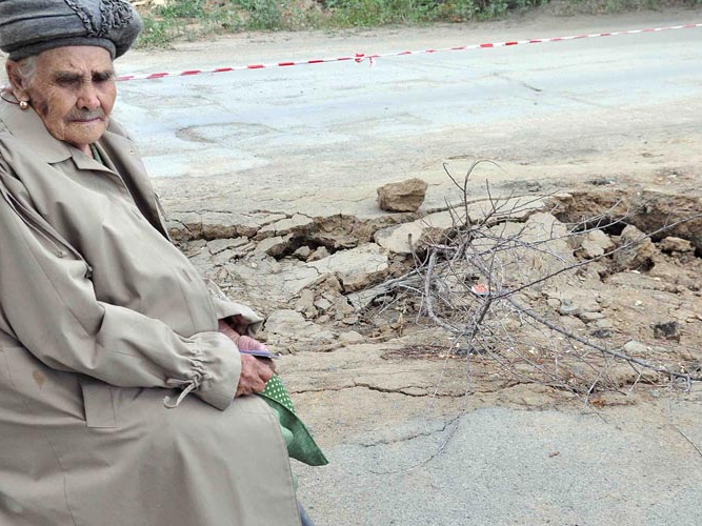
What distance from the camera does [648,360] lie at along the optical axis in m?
4.03

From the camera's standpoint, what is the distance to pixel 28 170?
2.18 meters

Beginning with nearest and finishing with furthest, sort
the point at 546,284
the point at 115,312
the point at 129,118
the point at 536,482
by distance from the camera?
the point at 115,312
the point at 536,482
the point at 546,284
the point at 129,118

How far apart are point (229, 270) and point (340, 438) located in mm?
1912

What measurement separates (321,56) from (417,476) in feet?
30.2

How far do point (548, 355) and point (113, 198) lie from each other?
2.29 meters

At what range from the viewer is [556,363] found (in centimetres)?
384

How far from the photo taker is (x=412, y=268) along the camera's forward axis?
5.17 metres

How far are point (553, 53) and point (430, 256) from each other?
26.1 ft

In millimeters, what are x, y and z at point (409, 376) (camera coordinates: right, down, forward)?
(253, 484, 3928)

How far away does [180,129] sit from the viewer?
26.6 ft

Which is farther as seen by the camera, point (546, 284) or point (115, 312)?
point (546, 284)

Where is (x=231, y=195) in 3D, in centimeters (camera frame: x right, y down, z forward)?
(-81, -46, 619)

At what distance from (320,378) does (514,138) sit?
4.19 meters

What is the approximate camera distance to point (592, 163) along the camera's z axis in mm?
6746

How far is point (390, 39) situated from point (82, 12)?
1115 cm

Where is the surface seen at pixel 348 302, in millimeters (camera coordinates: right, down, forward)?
(-11, 213, 4950)

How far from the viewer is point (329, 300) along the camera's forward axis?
4.96 m

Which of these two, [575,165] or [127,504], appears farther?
[575,165]

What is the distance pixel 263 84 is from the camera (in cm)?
992

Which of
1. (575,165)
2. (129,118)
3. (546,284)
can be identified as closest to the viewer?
(546,284)

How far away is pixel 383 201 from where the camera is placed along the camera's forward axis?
5.71 metres

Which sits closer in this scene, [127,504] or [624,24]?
[127,504]
